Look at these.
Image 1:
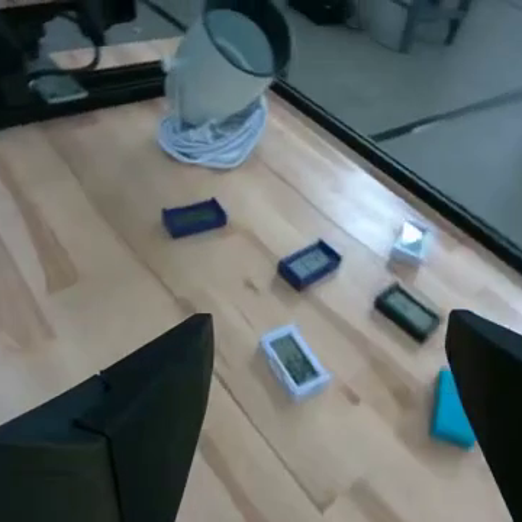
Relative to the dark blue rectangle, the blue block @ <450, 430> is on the right in the image.
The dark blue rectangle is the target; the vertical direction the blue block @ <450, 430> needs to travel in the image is up.
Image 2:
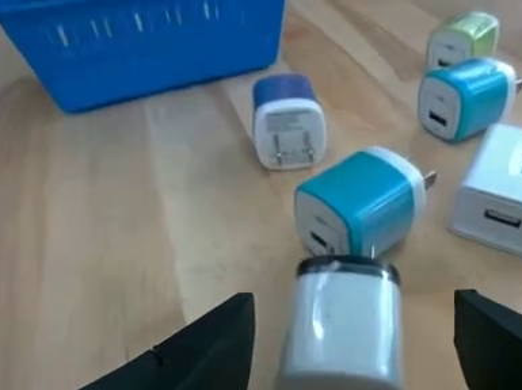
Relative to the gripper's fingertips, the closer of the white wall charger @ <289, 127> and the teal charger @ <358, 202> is the teal charger.
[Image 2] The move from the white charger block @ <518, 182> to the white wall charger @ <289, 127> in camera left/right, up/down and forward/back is 3.1 inches to the left, 1.0 inches up and 1.2 inches forward.
